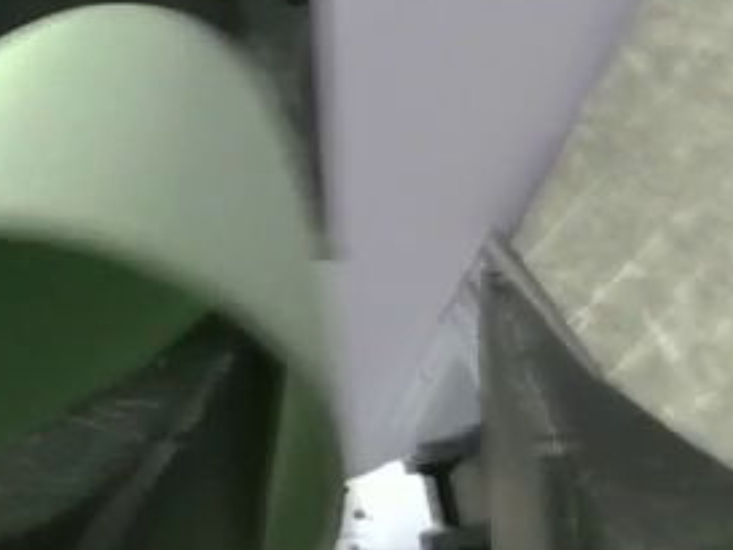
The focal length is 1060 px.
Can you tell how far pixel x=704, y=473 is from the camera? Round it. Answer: 8 centimetres
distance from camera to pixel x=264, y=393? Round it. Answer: 14 centimetres
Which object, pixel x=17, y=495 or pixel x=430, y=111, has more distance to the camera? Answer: pixel x=430, y=111
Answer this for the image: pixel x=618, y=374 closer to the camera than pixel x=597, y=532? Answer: no
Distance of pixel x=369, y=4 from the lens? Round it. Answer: 72 centimetres
